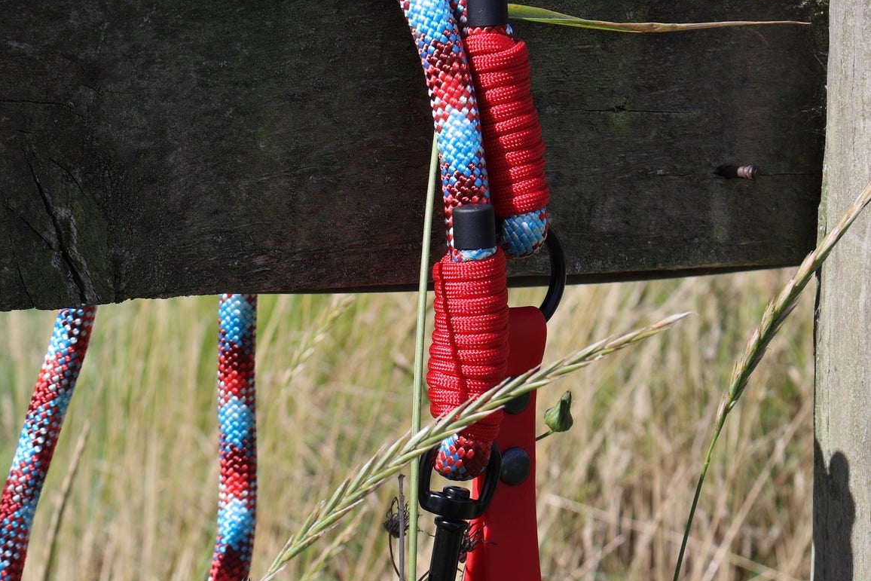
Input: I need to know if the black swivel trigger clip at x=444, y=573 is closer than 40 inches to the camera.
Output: yes
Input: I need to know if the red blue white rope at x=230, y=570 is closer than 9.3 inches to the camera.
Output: no
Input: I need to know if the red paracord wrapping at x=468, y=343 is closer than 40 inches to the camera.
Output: yes
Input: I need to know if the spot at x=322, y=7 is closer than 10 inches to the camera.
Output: no
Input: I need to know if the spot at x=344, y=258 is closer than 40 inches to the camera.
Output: yes
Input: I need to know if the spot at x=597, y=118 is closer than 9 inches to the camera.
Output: no
